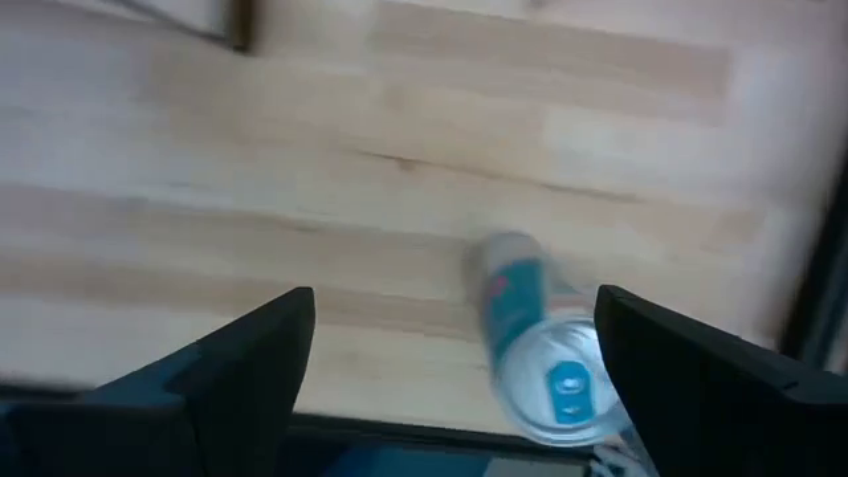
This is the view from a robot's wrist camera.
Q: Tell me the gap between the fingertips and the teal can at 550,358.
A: Approx. 6.4 centimetres
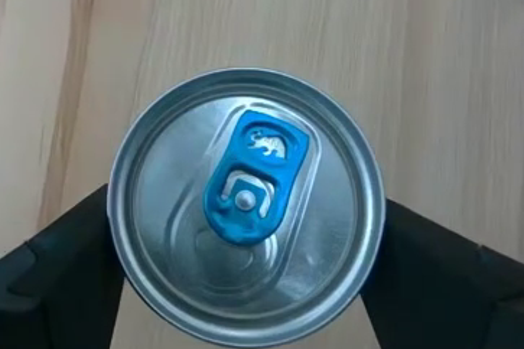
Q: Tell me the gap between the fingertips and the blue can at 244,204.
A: Approx. 2.3 centimetres
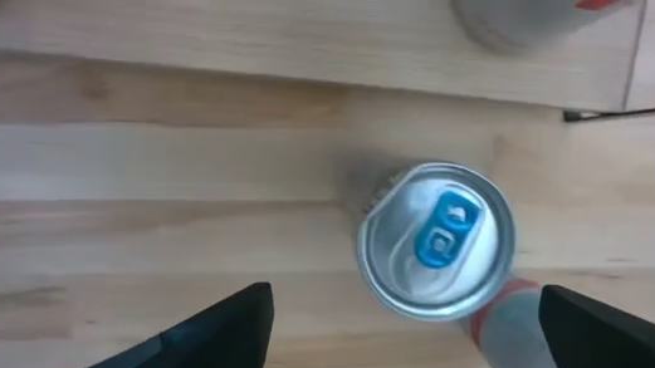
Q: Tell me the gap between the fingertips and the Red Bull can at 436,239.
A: Approx. 2.9 centimetres
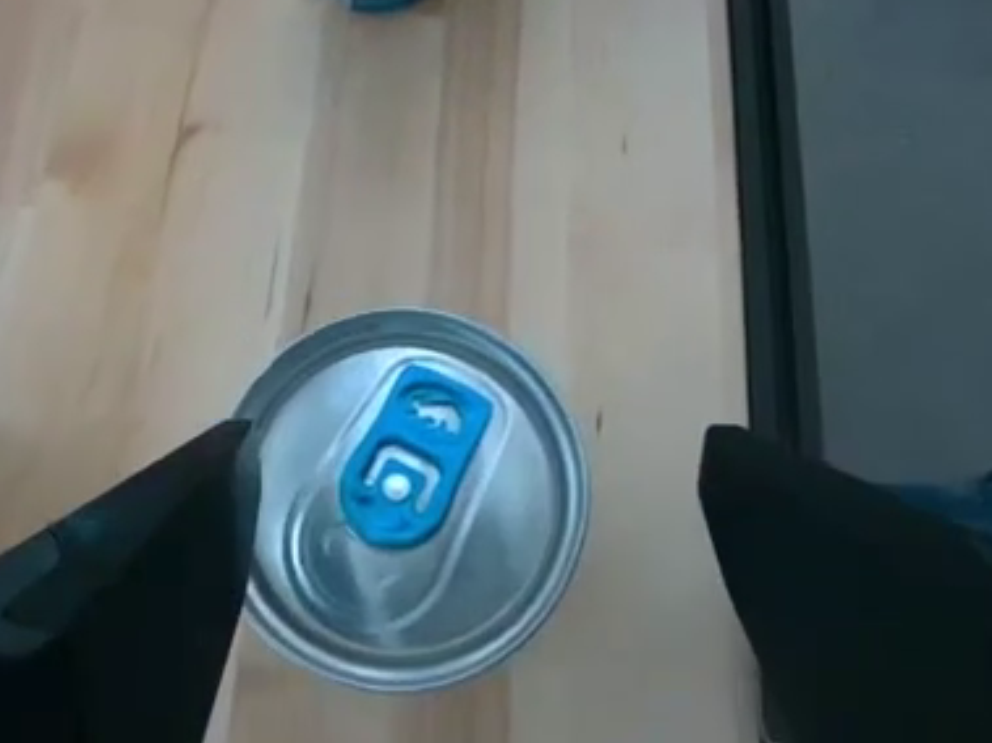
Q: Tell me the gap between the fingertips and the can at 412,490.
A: Approx. 1.1 centimetres
